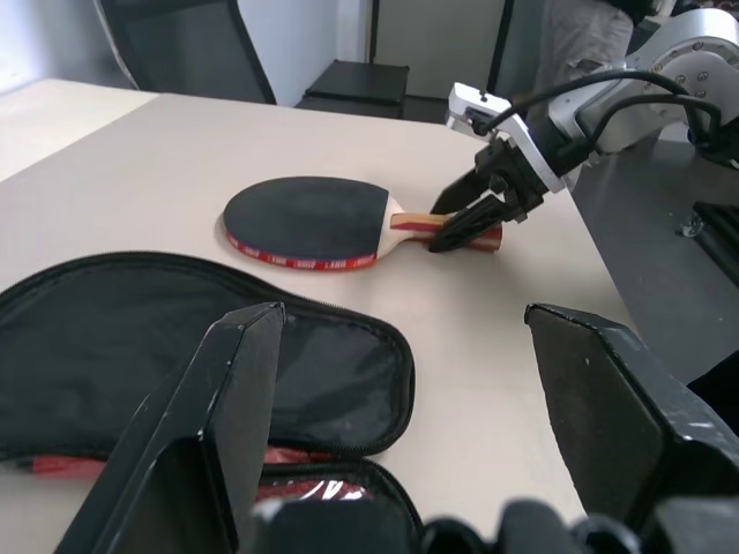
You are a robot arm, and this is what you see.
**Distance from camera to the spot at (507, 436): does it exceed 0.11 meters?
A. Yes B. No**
A. Yes

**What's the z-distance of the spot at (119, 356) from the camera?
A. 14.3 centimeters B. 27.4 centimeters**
B. 27.4 centimeters

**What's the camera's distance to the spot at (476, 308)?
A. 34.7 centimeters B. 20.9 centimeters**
A. 34.7 centimeters

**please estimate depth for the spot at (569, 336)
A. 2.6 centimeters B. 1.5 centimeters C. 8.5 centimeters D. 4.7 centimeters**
C. 8.5 centimeters

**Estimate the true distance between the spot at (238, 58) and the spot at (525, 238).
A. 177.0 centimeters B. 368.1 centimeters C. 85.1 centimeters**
C. 85.1 centimeters

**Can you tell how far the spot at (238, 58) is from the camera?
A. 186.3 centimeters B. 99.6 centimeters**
B. 99.6 centimeters

